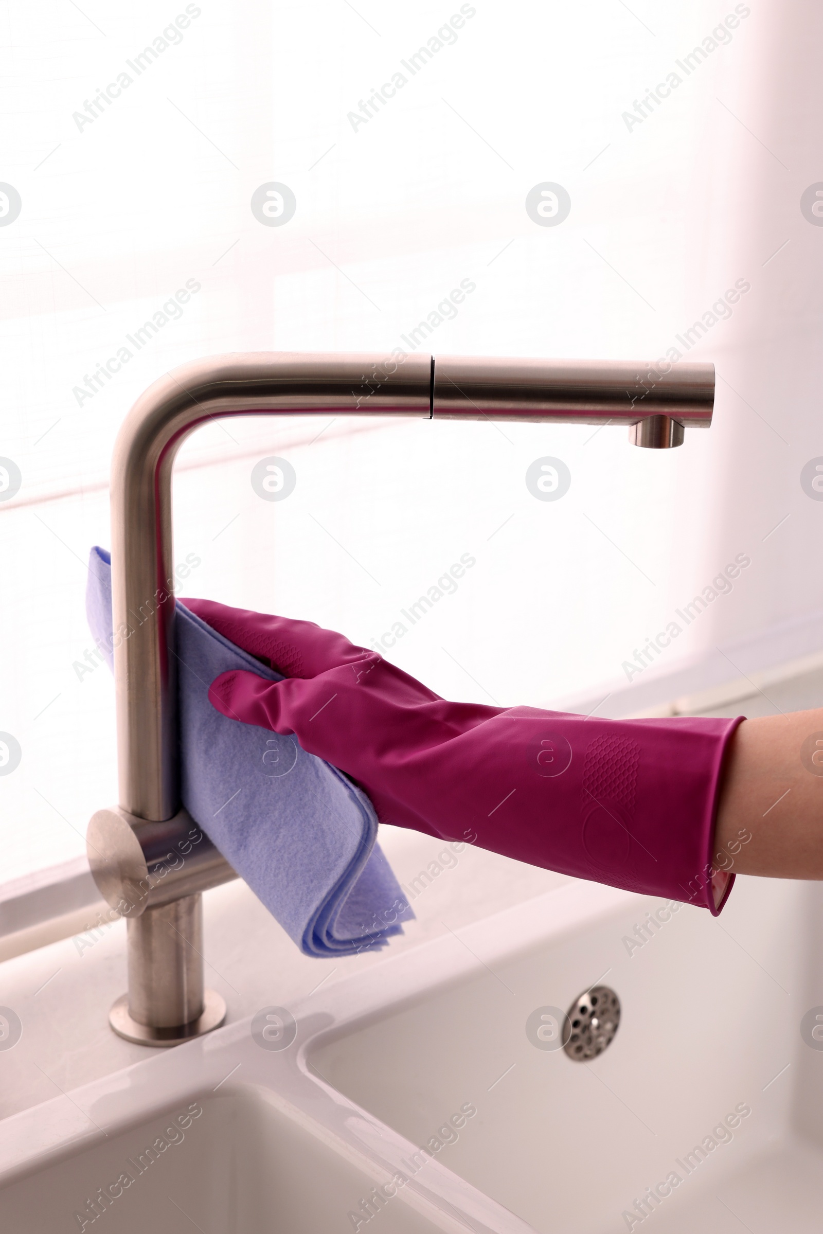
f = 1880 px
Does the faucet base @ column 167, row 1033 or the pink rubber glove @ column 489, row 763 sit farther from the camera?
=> faucet base
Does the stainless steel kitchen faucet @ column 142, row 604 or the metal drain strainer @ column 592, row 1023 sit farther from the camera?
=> metal drain strainer
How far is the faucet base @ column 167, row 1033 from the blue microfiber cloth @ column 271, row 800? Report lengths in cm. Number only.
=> 15.9
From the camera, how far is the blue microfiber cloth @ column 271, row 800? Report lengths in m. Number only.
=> 0.796
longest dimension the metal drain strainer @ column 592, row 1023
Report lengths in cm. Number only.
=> 4.3
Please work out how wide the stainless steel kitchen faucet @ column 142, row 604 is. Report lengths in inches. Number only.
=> 9.1
